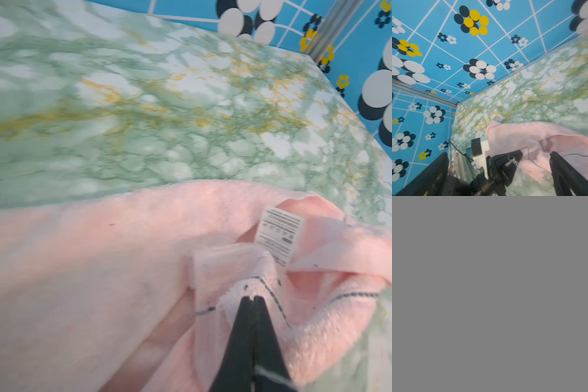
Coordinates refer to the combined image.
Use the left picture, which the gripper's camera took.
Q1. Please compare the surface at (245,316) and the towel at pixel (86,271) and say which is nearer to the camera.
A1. The surface at (245,316) is nearer the lens.

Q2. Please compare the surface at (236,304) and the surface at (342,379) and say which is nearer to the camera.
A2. The surface at (236,304) is nearer the lens.

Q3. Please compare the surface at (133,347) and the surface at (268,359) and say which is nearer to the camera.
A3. The surface at (268,359) is nearer the lens.

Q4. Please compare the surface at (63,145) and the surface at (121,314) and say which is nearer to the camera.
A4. The surface at (121,314) is nearer the lens.

